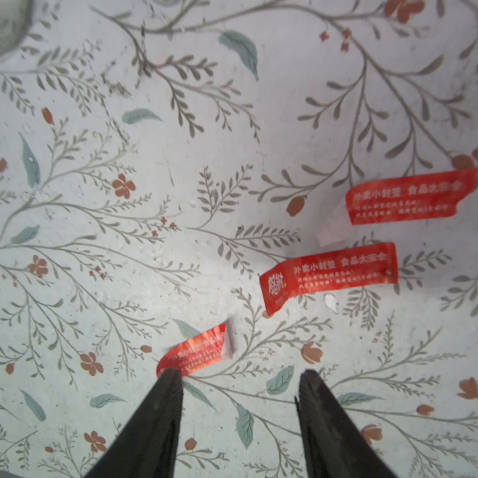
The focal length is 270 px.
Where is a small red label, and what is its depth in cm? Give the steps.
Location: (361, 266)
Edge pixels: (262, 291), (396, 258)
Span in the image = √((396 − 262)² + (291 − 258)²) = 138 px
Real span ≈ 7.1 cm
Distance = focal length × real span ÷ span in the image = 270 × 7.1 ÷ 138 = 13.9 cm
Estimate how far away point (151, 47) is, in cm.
14.5
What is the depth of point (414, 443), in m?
0.153
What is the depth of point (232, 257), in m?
0.156
